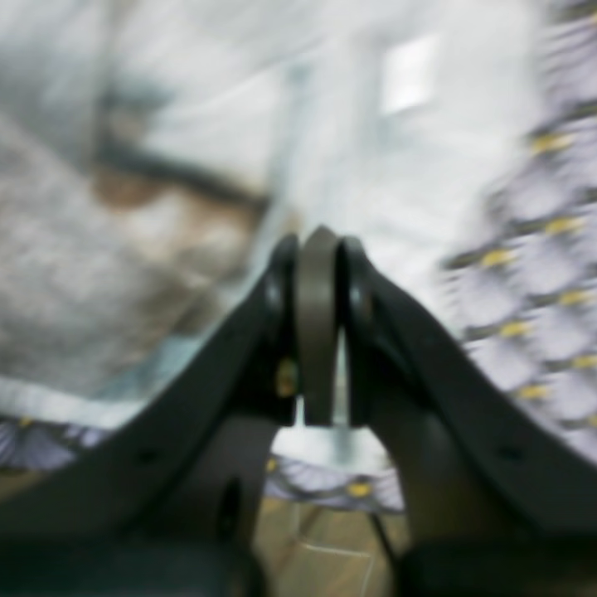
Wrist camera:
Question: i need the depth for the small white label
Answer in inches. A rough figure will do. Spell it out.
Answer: Five inches

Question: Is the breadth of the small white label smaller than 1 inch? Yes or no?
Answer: Yes

